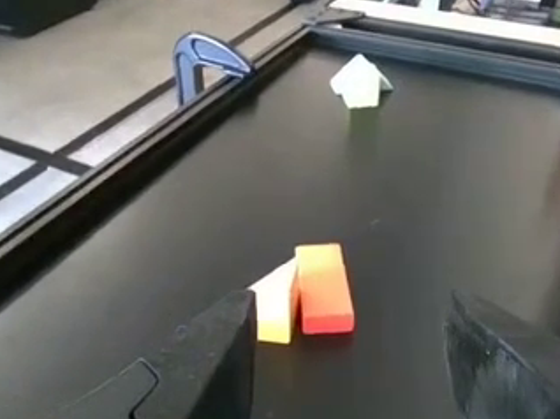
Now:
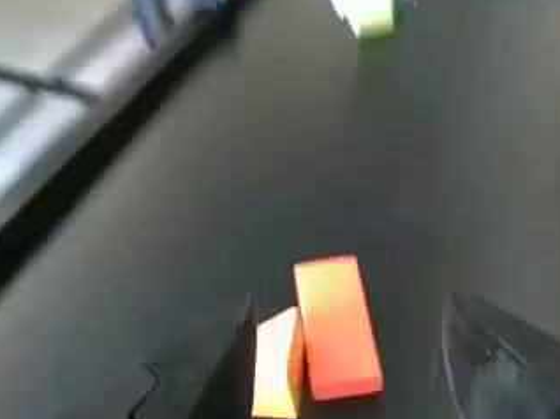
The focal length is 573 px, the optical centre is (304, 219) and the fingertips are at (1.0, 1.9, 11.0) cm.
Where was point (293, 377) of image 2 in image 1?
[290, 312]
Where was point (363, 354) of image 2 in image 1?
[342, 302]
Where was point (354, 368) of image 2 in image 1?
[334, 311]
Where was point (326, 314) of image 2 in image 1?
[316, 276]
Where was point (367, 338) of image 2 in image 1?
[345, 293]
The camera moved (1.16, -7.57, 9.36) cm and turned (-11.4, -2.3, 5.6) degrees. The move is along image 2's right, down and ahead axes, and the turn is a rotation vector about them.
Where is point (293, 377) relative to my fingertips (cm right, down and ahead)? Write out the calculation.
In image 1: (290, 312)
Lens distortion: small
With the camera's turn undone = (290, 312) rotated by (11.4, 2.3, -5.6) degrees = (317, 197)
Disparity in y = 197 − 377 = -180 px
Pixels from centre = 197 − 219 = -22 px
Depth = (focal length × move down − pixels from centre × move ahead) ÷ disparity = (573 × (-7.57) − (-22) × 9.36) ÷ (-180) = (-4337.61 − (-205.92)) ÷ (-180) = -4131.69 ÷ (-180) = 23.0 cm
Right of the camera = (x − centre x) × depth ÷ focal length = (293 − 304) × 23.0 ÷ 573 = -0.4 cm
Down from the camera = (y − centre y) × depth ÷ focal length = (377 − 219) × 23.0 ÷ 573 = 6.3 cm
From the fingertips = (right, down, depth) − fingertips = (-0.4, 6.3, 23.0) − (1.0, 1.9, 11.0) = (-1.4, 4.4, 12.0) cm
Between the fingers? no
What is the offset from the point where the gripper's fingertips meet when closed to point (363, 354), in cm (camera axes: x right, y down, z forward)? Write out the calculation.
In image 1: (342, 302)
Lens distortion: small
With the camera's turn undone = (342, 302) rotated by (11.4, 2.3, -5.6) degrees = (367, 182)
Disparity in y = 182 − 354 = -172 px
Pixels from centre = 182 − 219 = -37 px
Depth = (focal length × move down − pixels from centre × move ahead) ÷ disparity = (573 × (-7.57) − (-37) × 9.36) ÷ (-172) = (-4337.61 − (-346.32)) ÷ (-172) = -3991.29 ÷ (-172) = 23.2 cm
Right of the camera = (x − centre x) × depth ÷ focal length = (363 − 304) × 23.2 ÷ 573 = 2.4 cm
Down from the camera = (y − centre y) × depth ÷ focal length = (354 − 219) × 23.2 ÷ 573 = 5.5 cm
From the fingertips = (right, down, depth) − fingertips = (2.4, 5.5, 23.2) − (1.0, 1.9, 11.0) = (1.4, 3.6, 12.2) cm
Between the fingers? no
